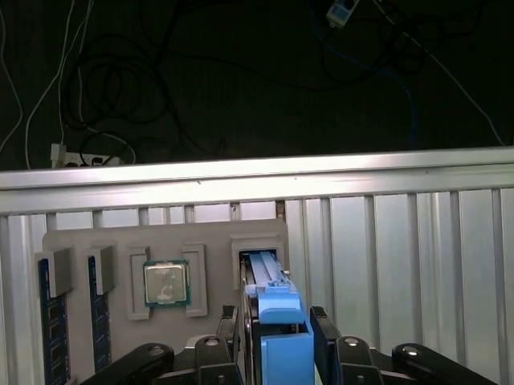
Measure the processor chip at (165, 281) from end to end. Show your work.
Actual size ≈ 3.6 cm
Edges: (165, 260), (167, 305)
Size in the image = √((167 − 165)² + (305 − 260)²) = 45 px
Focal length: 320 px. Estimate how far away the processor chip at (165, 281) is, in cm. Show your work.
Depth = focal length × actual size ÷ size in the image = 320 × 3.6 ÷ 45 = 25.6 cm
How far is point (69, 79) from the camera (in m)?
1.088
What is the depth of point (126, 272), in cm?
25.8
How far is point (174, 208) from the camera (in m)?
0.276
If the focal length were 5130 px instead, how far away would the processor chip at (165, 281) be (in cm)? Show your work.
Depth = focal length × actual size ÷ size in the image = 5130 × 3.6 ÷ 45 = 410.4 cm
